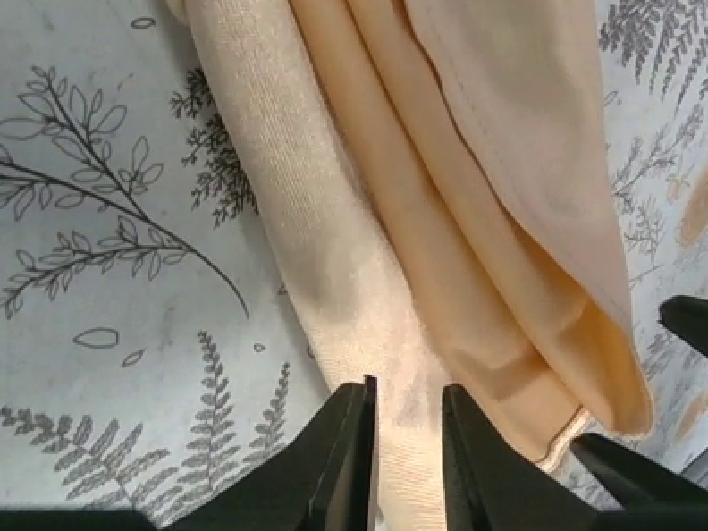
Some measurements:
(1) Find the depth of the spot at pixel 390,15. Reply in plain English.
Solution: In this image, the depth of the spot at pixel 390,15 is roughly 5.6 inches.
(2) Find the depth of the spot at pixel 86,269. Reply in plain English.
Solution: In this image, the depth of the spot at pixel 86,269 is roughly 5.1 inches.
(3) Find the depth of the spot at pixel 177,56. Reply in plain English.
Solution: In this image, the depth of the spot at pixel 177,56 is roughly 5.0 inches.
